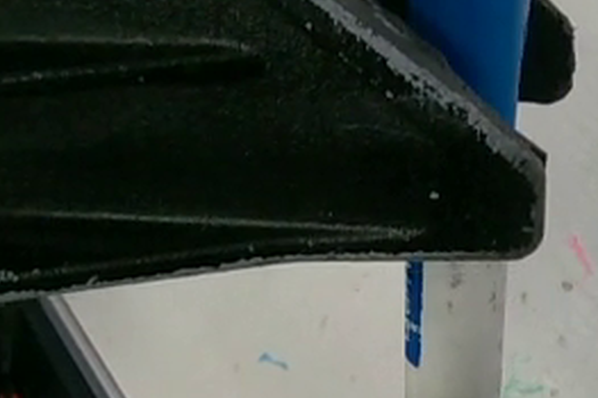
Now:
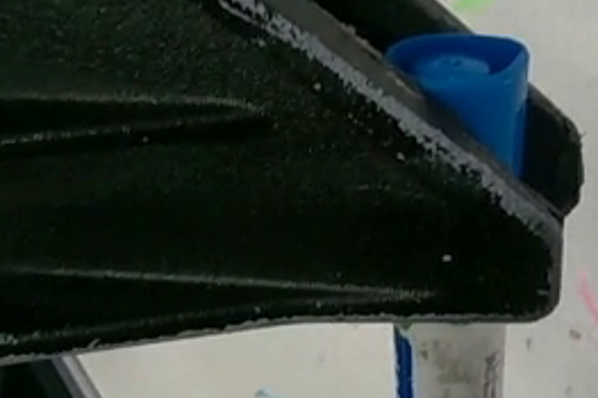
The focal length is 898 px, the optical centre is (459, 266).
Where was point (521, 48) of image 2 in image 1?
moved
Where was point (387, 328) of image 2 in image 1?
[383, 283]
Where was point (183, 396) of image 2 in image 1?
[189, 365]
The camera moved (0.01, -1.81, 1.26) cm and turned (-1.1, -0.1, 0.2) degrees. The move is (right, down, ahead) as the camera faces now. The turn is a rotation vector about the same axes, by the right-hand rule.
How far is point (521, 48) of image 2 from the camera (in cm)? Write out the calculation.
Same point in image 1: it moved, so can't triangulate
Depth ~ 9.9 cm
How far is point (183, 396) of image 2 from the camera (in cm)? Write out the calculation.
Same point in image 1: (189, 365)
Lens distortion: small
Corrected for the turn = (189, 365) rotated by (1.1, 0.1, -0.2) degrees = (192, 348)
Shift in y = 348 - 396 = -48 px
Pixels from centre = 348 - 266 = 82 px
Depth = (focal length * move down - pixels from centre * move ahead) / shift = (898 * (-1.81) - 82 * 1.26) / (-48) = (-1625.38 - 103.32) / (-48) = -1728.7 / (-48) = 36.0 cm
